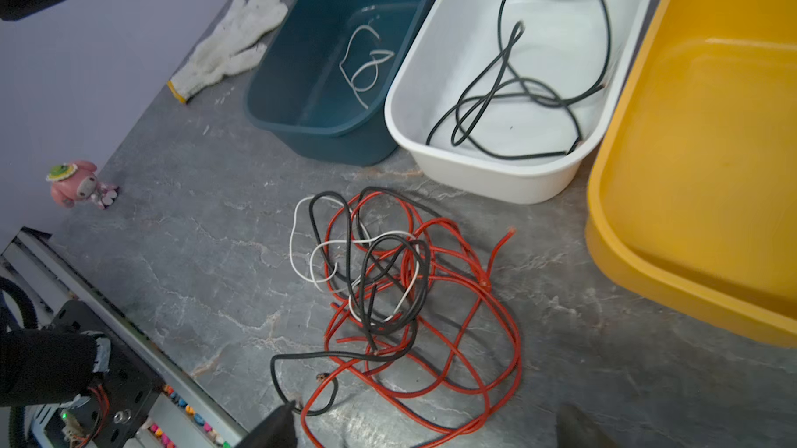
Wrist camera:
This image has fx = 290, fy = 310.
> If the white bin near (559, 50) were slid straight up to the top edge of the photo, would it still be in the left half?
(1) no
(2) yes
(1)
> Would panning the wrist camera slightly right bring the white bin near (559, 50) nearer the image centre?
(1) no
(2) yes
(2)
